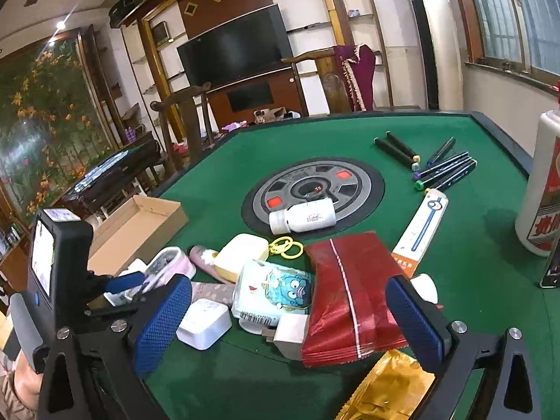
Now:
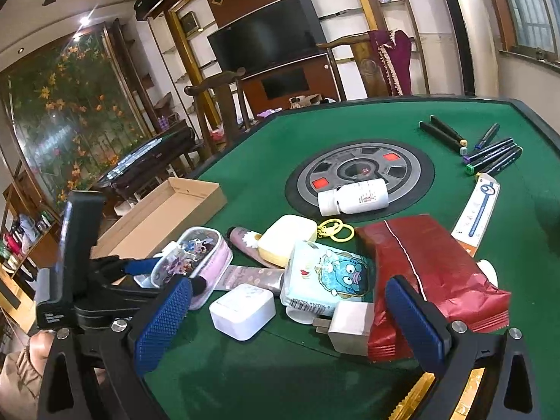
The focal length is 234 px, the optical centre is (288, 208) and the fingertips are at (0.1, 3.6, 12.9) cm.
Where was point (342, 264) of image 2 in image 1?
[287, 281]
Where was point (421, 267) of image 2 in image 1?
[354, 284]
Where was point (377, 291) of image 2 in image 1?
[314, 305]
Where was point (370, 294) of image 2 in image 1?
[313, 307]
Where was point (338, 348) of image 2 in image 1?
[287, 355]
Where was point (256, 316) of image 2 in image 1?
[213, 328]
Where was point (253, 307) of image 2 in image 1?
[210, 320]
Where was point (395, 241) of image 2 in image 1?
[335, 260]
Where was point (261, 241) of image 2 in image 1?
[217, 259]
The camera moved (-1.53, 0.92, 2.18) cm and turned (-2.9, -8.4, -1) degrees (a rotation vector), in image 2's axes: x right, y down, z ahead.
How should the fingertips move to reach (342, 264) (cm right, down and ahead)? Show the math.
Match in image 1: (287, 281)
Lens distortion: too large to triangulate
Depth: about 17.7 cm
Right of the camera: about 4.2 cm
Down from the camera: about 4.5 cm
From the fingertips = (right, down, depth) - fingertips = (4.2, 4.5, 17.7) - (0.1, 3.6, 12.9) = (4.1, 0.9, 4.8) cm
Is that point where the fingertips would close? no
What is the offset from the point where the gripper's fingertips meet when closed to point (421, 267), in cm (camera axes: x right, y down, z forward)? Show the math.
Match in image 1: (354, 284)
Lens distortion: too large to triangulate
Depth: about 12.6 cm
Right of the camera: about 8.3 cm
Down from the camera: about 3.7 cm
From the fingertips = (right, down, depth) - fingertips = (8.3, 3.7, 12.6) - (0.1, 3.6, 12.9) = (8.2, 0.1, -0.3) cm
Is that point where the fingertips would close? no
